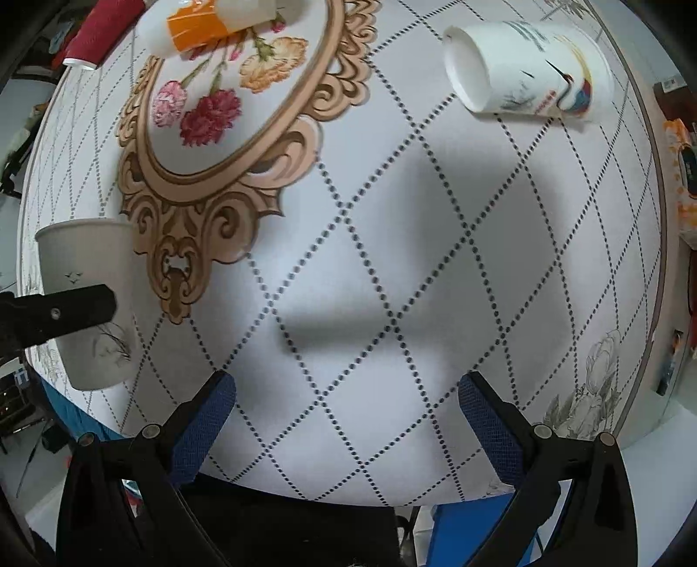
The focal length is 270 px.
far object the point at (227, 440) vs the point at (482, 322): The point at (227, 440)
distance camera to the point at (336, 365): 17.1cm
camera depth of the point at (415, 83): 13.5cm
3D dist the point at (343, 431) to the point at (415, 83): 25.0cm
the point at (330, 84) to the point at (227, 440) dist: 28.4cm
